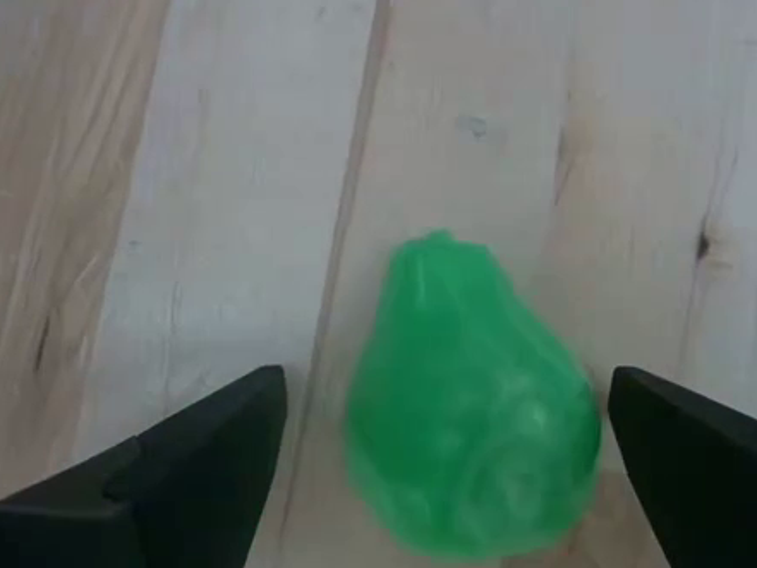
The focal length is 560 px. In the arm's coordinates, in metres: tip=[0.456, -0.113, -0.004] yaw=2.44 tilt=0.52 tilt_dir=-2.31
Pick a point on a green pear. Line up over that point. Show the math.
Green pear: at (474, 405)
Going straight down, the gripper lands at: (458, 390)
Gap right in the image ≈ 0.001 m
Gap up in the image ≈ -0.002 m
Image right, in the arm's axes = (cos(yaw), sin(yaw)) = (cos(2.44), sin(2.44)) = (-0.764, 0.645)
Image up, in the arm's axes = (-sin(yaw), cos(yaw)) = (-0.645, -0.764)
Move = gap right · image right + gap up · image up = 0.001 · (-0.764, 0.645) + (-0.002) · (-0.645, -0.764) = (0.001, 0.002) m
Target = tip + move = (0.456, -0.113) + (0.001, 0.002) = (0.457, -0.111) m
Length of the move = √(0.001² + 0.002²) = 0.002 m
Already lined up (within 0.02 m)? 0.002 < 0.02, so yes
